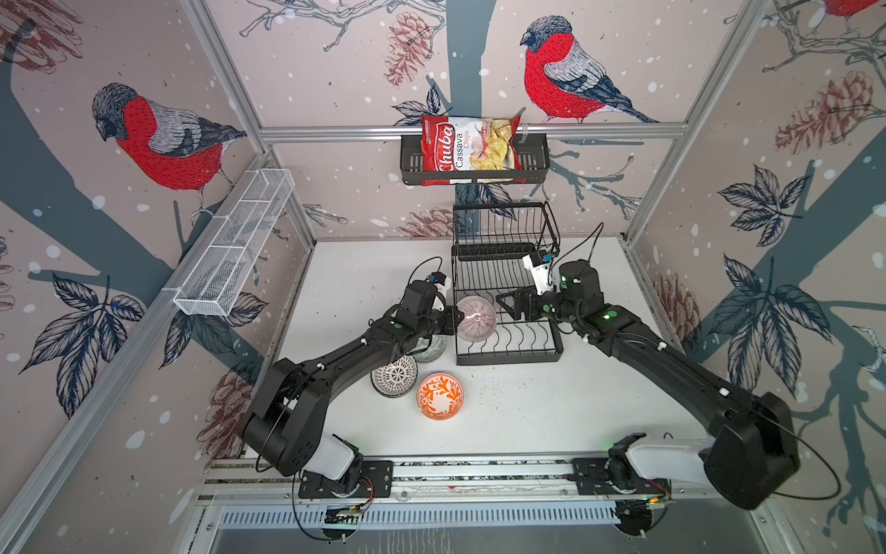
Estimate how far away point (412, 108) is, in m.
0.93
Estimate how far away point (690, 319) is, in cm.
96.7
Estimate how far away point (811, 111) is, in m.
0.62
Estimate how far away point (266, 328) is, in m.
1.01
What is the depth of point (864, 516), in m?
0.57
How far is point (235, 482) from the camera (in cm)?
76.1
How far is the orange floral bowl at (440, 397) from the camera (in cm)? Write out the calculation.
Endpoints: (422, 379), (457, 415)
Real size ~ 12.2 cm
Apparent size = sqrt((457 - 422)**2 + (415 - 379)**2) = 50 px
Focal length ~ 340 px
Distance from the camera = focal length * real size / apparent size = 340 * 12.2 / 50 = 83.0 cm
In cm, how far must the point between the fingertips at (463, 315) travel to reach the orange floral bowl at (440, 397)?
21.8
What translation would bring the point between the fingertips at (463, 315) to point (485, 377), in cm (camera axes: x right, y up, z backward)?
6.0, -17.1, -2.9
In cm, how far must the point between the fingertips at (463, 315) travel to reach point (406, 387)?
22.6
